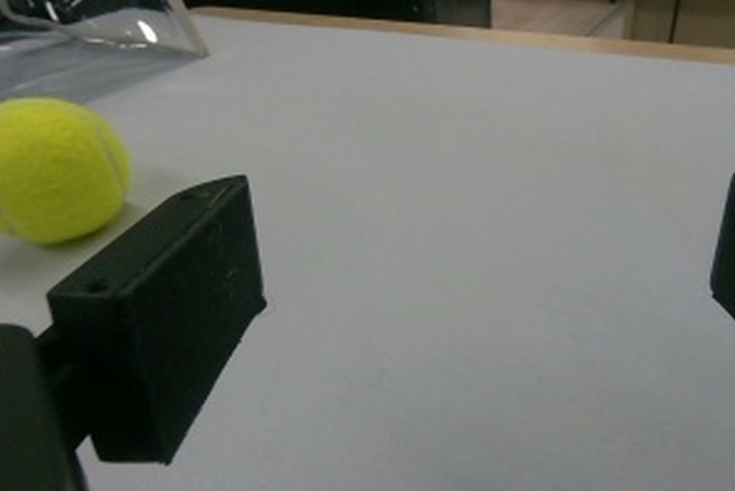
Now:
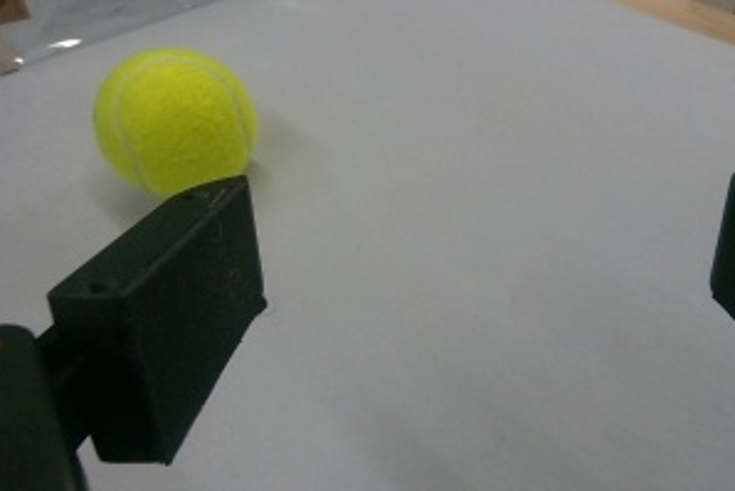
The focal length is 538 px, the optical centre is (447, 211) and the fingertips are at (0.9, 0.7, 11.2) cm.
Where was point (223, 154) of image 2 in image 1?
[89, 182]
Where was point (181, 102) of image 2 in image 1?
[38, 134]
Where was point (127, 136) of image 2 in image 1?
out of view
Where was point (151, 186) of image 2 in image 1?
[15, 223]
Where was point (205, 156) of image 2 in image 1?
[69, 184]
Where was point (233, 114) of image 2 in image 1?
[97, 145]
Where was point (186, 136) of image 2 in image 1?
[46, 167]
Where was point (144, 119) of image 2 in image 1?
out of view
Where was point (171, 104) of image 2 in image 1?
[27, 137]
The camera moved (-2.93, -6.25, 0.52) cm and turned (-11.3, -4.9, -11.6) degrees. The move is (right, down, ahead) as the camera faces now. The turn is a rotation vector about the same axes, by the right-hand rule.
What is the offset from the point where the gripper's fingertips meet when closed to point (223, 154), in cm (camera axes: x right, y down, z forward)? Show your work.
Match in image 1: (89, 182)
Lens distortion: small
Without the rotation = (89, 182) rotated by (11.3, 4.9, 11.6) degrees = (162, 11)
Disparity in y = 11 − 154 = -143 px
Pixels from centre = 11 − 211 = -200 px
Depth = (focal length × move down − pixels from centre × move ahead) / disparity = (538 × (-6.25) − (-200) × 0.52) / (-143) = (-3362.5 − (-104)) / (-143) = -3258.5 / (-143) = 22.8 cm
Right of the camera = (x − centre x) × depth / focal length = (223 − 447) × 22.8 / 538 = -9.5 cm
Down from the camera = (y − centre y) × depth / focal length = (154 − 211) × 22.8 / 538 = -2.4 cm
From the fingertips = (right, down, depth) − fingertips = (-9.5, -2.4, 22.8) − (0.9, 0.7, 11.2) = (-10.4, -3.1, 11.6) cm
Would the fingertips close on that exact spot? no
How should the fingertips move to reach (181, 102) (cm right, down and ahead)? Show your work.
Match in image 1: (38, 134)
Lens distortion: small
Without the rotation = (38, 134) rotated by (11.3, 4.9, 11.6) degrees = (118, -49)
Disparity in y = -49 − 102 = -151 px
Pixels from centre = -49 − 211 = -260 px
Depth = (focal length × move down − pixels from centre × move ahead) / disparity = (538 × (-6.25) − (-260) × 0.52) / (-151) = (-3362.5 − (-135.2)) / (-151) = -3227.3 / (-151) = 21.4 cm
Right of the camera = (x − centre x) × depth / focal length = (181 − 447) × 21.4 / 538 = -10.6 cm
Down from the camera = (y − centre y) × depth / focal length = (102 − 211) × 21.4 / 538 = -4.3 cm
From the fingertips = (right, down, depth) − fingertips = (-10.6, -4.3, 21.4) − (0.9, 0.7, 11.2) = (-11.5, -5.0, 10.2) cm
Would the fingertips close on that exact spot? no
